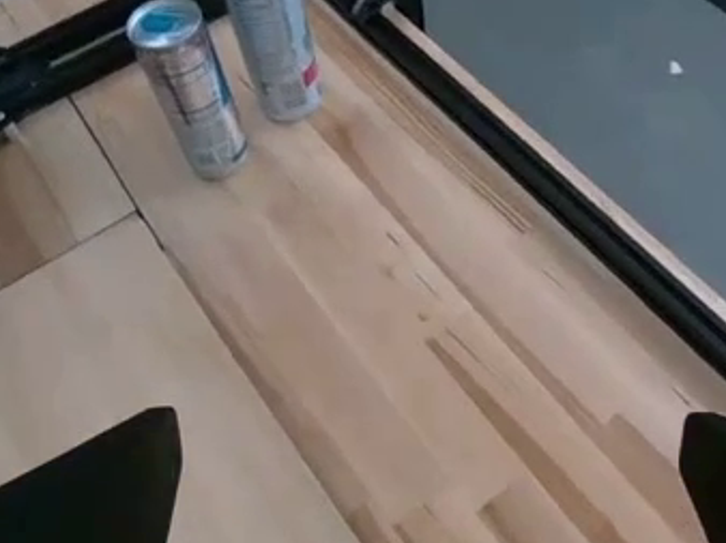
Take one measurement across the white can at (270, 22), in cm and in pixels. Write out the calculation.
Physical size ≈ 5.1 cm
Edges: (237, 30), (304, 14)
Size in pixels = √((304 − 237)² + (30 − 14)²) = 69 px
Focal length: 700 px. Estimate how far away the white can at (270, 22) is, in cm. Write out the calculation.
Distance = focal length × physical size ÷ size in pixels = 700 × 5.1 ÷ 69 = 51.7 cm
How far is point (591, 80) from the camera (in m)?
1.780
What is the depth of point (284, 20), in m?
0.512
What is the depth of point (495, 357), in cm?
47.7
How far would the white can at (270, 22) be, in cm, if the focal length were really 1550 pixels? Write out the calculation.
Distance = focal length × physical size ÷ size in pixels = 1550 × 5.1 ÷ 69 = 114.6 cm
